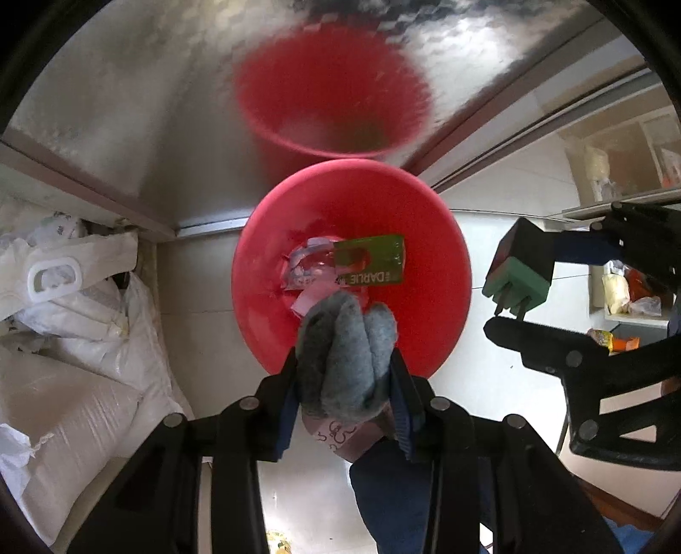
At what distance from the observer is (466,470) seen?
4.4 centimetres

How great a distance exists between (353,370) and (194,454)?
0.060m

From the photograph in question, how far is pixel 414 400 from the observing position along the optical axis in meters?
0.074

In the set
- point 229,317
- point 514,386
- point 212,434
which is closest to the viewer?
point 212,434

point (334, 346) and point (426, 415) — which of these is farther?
point (334, 346)

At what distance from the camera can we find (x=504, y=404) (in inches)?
21.59

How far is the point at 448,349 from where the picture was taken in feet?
0.634

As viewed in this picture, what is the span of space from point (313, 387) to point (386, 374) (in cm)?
2.8

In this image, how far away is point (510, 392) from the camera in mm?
551

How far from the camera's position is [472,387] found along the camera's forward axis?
1.699ft

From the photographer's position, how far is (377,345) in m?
0.099

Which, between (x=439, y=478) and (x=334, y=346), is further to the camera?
(x=334, y=346)

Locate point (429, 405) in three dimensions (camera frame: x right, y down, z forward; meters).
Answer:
(0.026, 0.035, 0.071)

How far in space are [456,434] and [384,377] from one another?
41 millimetres

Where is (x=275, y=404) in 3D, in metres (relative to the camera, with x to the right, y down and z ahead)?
(-0.021, 0.036, 0.075)

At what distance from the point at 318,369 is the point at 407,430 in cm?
4.2

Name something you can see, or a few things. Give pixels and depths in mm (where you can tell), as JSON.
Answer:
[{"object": "grey-blue fuzzy cloth", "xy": [346, 348], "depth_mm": 94}, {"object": "green Darlie box", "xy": [369, 265]}, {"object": "red bin", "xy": [274, 330]}, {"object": "shiny metal panel", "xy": [169, 127]}]

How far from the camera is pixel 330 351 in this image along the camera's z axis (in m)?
0.098
